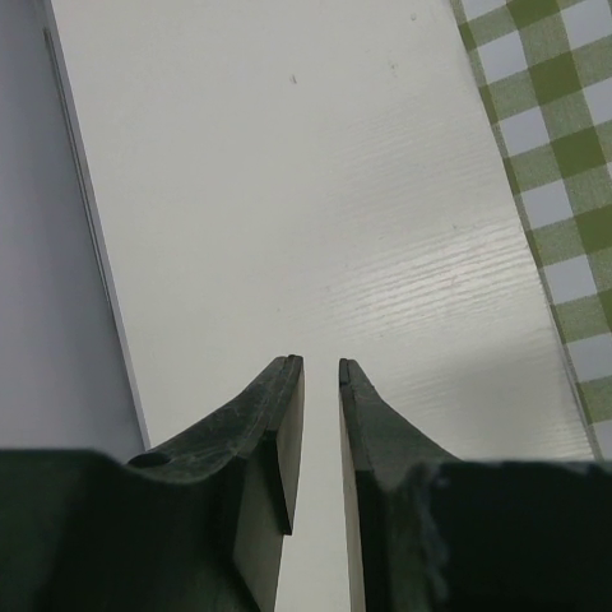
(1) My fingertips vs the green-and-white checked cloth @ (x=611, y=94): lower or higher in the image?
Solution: lower
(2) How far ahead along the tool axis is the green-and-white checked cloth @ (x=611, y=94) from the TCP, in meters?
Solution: 0.201
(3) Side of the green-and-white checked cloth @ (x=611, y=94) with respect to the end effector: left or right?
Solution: right
